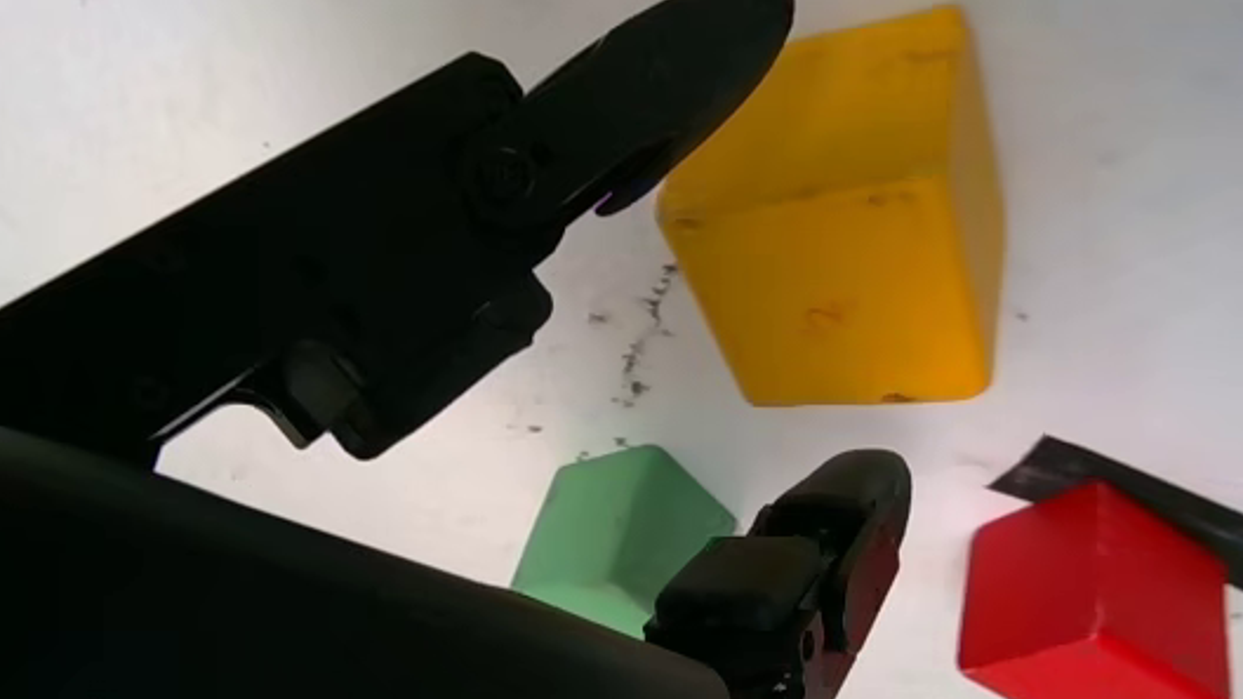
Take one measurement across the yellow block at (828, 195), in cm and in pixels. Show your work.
True span: about 6.6 cm
Endpoints: (800, 39), (866, 402)
Apparent span = sqrt((866 - 800)^2 + (402 - 39)^2) = 369 px
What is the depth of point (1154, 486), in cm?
23.9
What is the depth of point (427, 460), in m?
0.340
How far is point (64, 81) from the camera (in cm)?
23.8
